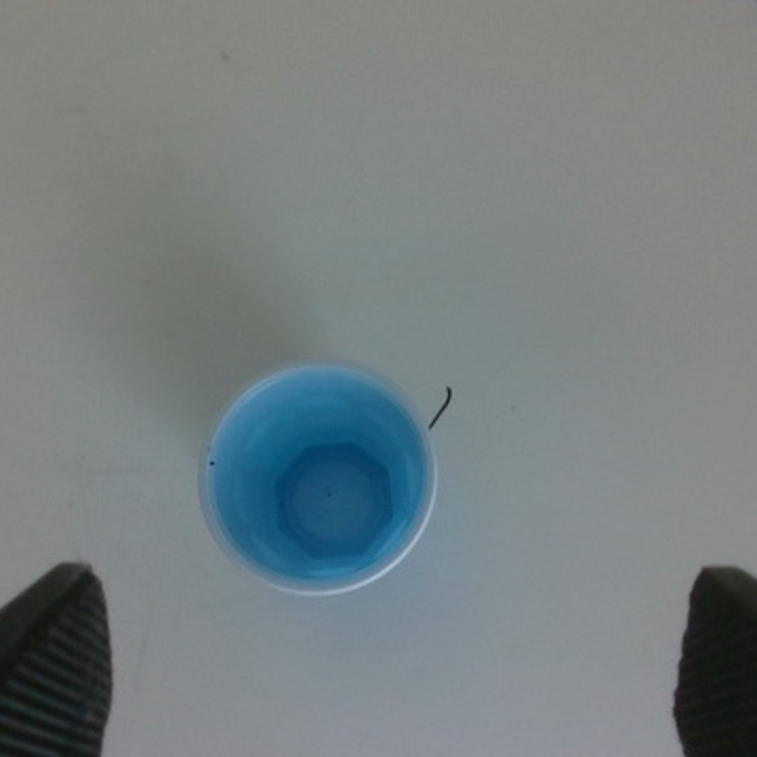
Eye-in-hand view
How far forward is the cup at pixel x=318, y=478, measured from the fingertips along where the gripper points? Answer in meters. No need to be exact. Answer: ~0.23 meters
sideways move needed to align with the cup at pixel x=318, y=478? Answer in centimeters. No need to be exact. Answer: left by 2 centimeters
